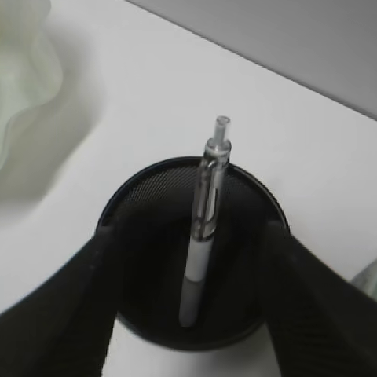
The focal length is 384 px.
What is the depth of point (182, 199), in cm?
21.0
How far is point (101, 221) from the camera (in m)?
0.166
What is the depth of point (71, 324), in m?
0.075
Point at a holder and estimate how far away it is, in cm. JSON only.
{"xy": [118, 211], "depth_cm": 17.7}
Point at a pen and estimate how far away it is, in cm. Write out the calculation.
Position in the image: (205, 228)
Edge pixels: (191, 218), (216, 223)
Size in the image = √((216 - 191)² + (223 - 218)²) = 25 px
Real size ≈ 1.0 cm
Depth = focal length · real size / size in the image = 384 · 1.0 / 25 = 15.4 cm
